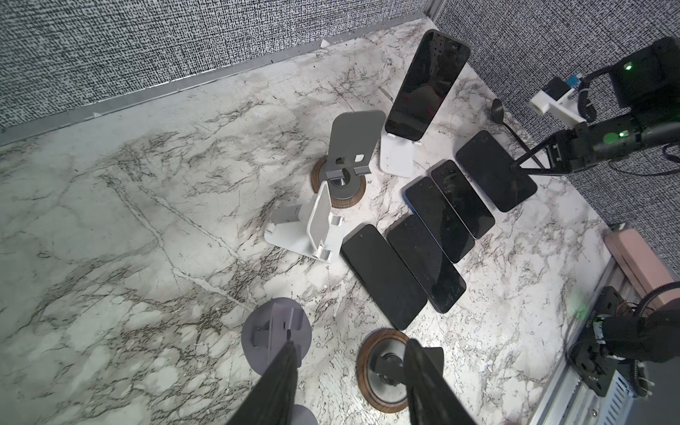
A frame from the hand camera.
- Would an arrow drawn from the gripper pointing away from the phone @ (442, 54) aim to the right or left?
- Left.
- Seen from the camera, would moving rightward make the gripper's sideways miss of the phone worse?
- No.
